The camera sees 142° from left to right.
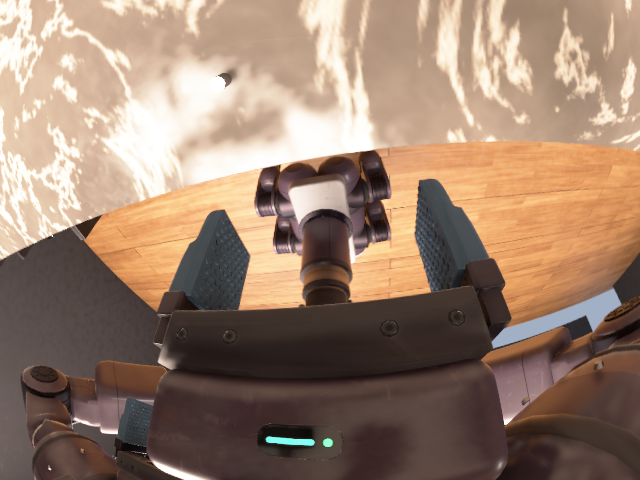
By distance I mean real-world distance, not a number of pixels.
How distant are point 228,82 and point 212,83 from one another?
0.017 meters

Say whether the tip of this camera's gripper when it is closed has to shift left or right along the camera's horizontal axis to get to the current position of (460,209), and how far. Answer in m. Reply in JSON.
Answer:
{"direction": "right", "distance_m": 0.054}

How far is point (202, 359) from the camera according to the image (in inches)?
2.44

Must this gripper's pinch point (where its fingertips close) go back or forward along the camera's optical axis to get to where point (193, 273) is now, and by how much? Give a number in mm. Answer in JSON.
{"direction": "back", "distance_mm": 35}

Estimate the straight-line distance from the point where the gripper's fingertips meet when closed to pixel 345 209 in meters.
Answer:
0.752

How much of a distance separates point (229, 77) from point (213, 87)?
22mm

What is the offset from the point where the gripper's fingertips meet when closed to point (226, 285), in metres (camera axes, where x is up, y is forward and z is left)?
(-0.031, -0.014, 0.047)

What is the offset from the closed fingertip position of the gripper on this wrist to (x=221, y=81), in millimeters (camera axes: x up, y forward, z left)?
(146, 76, 98)

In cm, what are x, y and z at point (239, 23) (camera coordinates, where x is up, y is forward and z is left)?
(21.0, 18.1, 7.8)

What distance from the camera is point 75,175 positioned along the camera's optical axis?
0.290 metres

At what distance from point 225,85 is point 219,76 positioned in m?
0.012

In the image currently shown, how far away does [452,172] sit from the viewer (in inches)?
55.32

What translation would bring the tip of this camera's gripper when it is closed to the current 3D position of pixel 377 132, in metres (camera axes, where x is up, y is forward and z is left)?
(0.113, 0.141, -0.063)

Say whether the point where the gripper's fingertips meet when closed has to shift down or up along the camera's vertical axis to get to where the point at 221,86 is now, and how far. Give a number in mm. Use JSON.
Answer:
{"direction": "up", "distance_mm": 142}

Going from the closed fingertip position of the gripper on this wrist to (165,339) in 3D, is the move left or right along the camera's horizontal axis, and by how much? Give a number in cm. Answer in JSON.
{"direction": "left", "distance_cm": 5.1}

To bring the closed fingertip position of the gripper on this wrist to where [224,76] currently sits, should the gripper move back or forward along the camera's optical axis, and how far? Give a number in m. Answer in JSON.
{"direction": "forward", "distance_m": 0.079}

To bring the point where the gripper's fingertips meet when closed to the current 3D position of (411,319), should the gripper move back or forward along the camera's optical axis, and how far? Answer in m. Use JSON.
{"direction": "back", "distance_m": 0.071}

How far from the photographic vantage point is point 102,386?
0.277m

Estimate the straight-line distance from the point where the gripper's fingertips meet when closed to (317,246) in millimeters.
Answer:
652

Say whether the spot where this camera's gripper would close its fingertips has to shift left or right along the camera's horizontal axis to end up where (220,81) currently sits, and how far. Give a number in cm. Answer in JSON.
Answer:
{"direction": "left", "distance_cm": 9.9}
